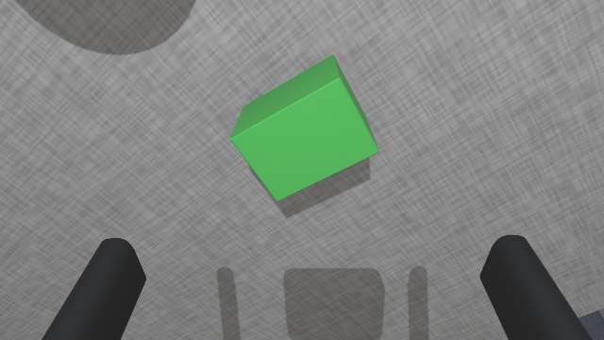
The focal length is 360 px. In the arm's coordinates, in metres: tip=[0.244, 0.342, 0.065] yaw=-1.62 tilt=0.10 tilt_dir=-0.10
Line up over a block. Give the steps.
Block: at (304, 130)
Where the gripper would land: (309, 152)
Gap right in the picture ≈ -0.002 m
Gap up in the picture ≈ 0.012 m
Picture right, in the arm's axes = (cos(yaw), sin(yaw)) = (cos(-1.62), sin(-1.62)) = (-0.049, -0.999)
Picture up, in the arm's axes = (-sin(yaw), cos(yaw)) = (0.999, -0.049)
Move = gap right × picture right + gap up × picture up = -0.002 × (-0.049, -0.999) + 0.012 × (0.999, -0.049) = (0.012, 0.001) m
Goal = tip + move = (0.244, 0.342) + (0.012, 0.001) = (0.256, 0.343) m
Distance to move = √(0.012² + 0.001²) = 0.012 m
Lined up to begin with (within 0.02 m)? 0.012 < 0.02, so yes
